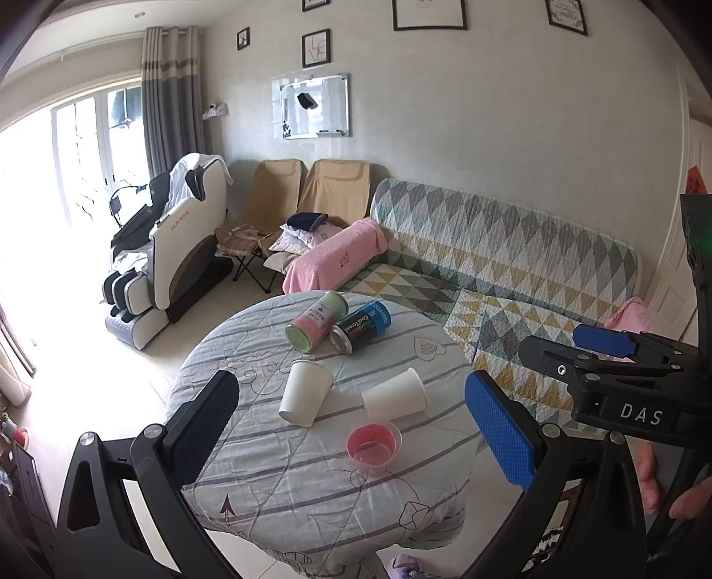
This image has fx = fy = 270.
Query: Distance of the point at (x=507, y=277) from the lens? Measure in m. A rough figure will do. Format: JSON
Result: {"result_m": 1.17}
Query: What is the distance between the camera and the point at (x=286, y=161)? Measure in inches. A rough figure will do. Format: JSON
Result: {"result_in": 73}
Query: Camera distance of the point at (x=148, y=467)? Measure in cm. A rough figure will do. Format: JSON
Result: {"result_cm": 5}
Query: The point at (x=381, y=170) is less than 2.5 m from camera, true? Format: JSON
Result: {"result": true}
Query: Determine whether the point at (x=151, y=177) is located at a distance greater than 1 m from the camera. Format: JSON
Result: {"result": true}
